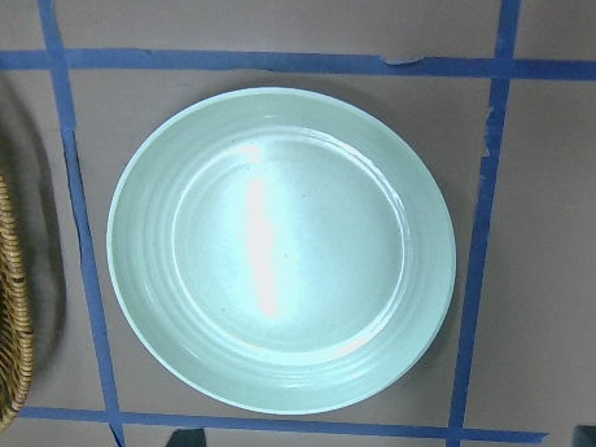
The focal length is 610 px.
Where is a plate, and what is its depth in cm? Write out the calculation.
Position in the image: (280, 244)
Edge pixels: (108, 251), (454, 251)
Size in the image = 454 − 108 = 346 px
Physical size ≈ 19.5 cm
Depth = focal length × physical size ÷ size in the image = 610 × 19.5 ÷ 346 = 34.4 cm
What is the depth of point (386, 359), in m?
0.37
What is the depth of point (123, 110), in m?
0.33
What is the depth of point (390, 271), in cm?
35.8
